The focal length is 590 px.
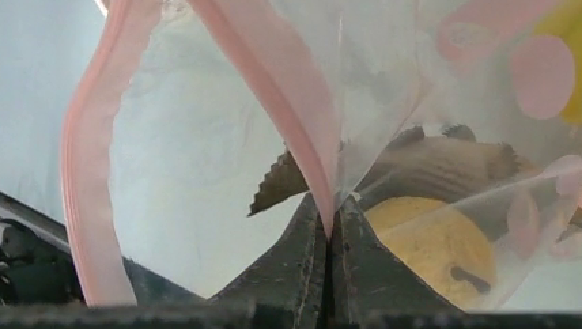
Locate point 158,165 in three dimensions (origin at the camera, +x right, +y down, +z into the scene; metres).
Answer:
(-0.120, 0.000, 0.545)

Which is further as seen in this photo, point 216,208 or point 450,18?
point 216,208

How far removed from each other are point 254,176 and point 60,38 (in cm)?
28.0

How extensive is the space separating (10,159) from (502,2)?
0.554 metres

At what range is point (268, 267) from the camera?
0.095m

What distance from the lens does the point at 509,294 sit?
0.366 metres

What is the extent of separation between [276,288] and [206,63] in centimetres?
43.8

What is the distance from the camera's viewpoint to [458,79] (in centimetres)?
38.0

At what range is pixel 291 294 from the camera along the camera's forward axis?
8.4cm

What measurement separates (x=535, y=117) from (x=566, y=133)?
0.87 inches

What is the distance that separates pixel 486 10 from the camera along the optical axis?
36.6 centimetres

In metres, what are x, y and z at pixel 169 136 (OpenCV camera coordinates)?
(-0.108, -0.026, 0.534)

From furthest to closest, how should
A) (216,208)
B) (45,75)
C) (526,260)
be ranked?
(45,75) > (216,208) > (526,260)

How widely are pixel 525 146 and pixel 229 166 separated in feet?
0.805

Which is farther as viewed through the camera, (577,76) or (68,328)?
(577,76)

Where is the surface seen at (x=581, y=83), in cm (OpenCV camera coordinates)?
(17.0, -4.7, 32.8)

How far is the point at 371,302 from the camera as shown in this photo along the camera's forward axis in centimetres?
8.0

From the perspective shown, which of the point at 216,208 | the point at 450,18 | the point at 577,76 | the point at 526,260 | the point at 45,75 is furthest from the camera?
the point at 45,75

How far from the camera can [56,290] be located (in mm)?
585

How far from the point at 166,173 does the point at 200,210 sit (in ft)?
0.167

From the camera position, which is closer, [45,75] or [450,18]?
[450,18]

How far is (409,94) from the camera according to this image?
0.398m

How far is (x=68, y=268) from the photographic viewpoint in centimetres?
60.5
